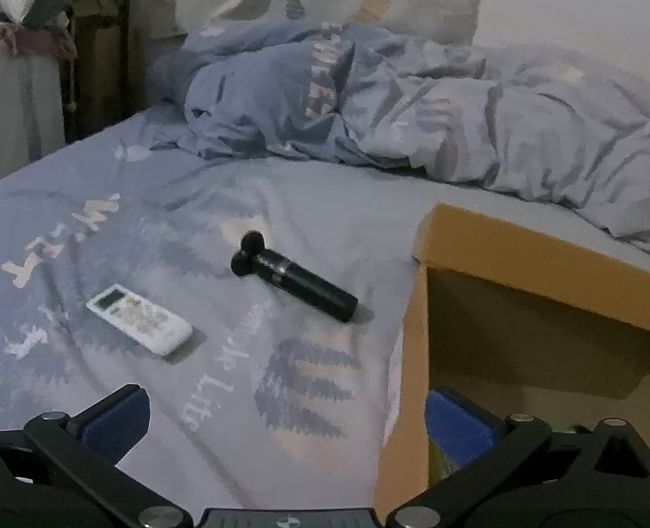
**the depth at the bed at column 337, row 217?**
62.5cm

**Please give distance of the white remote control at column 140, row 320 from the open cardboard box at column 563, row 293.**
36.5cm

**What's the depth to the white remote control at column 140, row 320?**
37.2cm

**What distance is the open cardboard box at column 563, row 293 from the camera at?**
30.2cm

